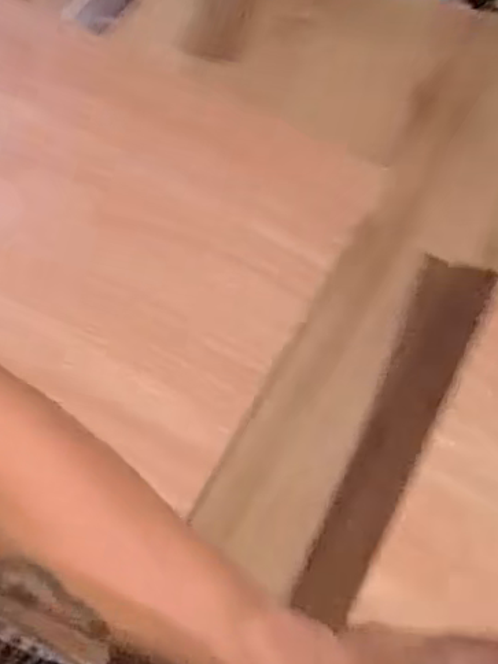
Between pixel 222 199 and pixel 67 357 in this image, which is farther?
pixel 222 199

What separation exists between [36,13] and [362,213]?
1.033ft

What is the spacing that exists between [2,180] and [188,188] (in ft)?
0.447

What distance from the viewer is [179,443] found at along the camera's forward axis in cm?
47.1

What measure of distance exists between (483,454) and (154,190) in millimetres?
273

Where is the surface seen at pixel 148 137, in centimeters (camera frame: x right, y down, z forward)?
(-7.2, -14.0, 54.0)

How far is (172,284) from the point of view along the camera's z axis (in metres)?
0.507

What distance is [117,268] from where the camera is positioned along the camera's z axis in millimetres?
512

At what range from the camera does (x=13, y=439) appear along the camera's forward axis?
11.98 inches

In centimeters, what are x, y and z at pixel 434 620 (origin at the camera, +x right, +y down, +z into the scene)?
(10.0, 15.6, 43.5)

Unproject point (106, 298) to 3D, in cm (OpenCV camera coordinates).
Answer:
(-9.5, -2.3, 50.4)

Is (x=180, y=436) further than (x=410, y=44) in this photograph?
No

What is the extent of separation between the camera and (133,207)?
1.715ft

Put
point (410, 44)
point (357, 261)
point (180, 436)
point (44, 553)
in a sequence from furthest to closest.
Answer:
point (410, 44), point (357, 261), point (180, 436), point (44, 553)

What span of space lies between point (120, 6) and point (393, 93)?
0.789 feet

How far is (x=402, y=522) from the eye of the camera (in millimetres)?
454

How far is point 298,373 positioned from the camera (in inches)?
19.88

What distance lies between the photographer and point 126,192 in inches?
20.79

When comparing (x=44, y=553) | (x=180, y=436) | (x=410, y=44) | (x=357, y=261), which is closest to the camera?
(x=44, y=553)

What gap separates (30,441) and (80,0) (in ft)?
1.460

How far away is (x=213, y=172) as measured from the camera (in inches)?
21.56

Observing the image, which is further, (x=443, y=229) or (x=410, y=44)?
(x=410, y=44)

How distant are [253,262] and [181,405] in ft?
0.363
